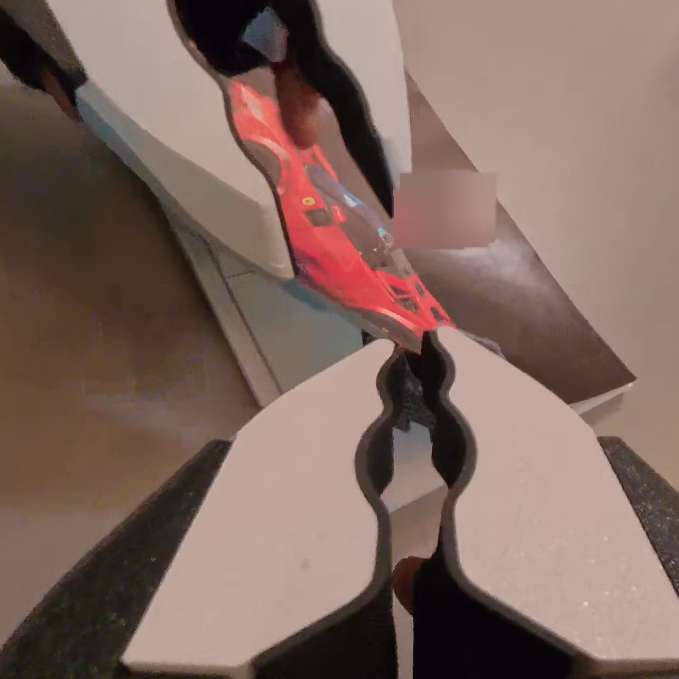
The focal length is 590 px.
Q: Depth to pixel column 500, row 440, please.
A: ~90 millimeters
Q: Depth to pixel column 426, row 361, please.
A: ~122 millimeters
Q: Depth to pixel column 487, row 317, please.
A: ~216 millimeters
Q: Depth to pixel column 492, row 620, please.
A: ~64 millimeters
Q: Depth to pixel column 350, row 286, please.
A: ~155 millimeters
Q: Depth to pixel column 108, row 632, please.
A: ~69 millimeters
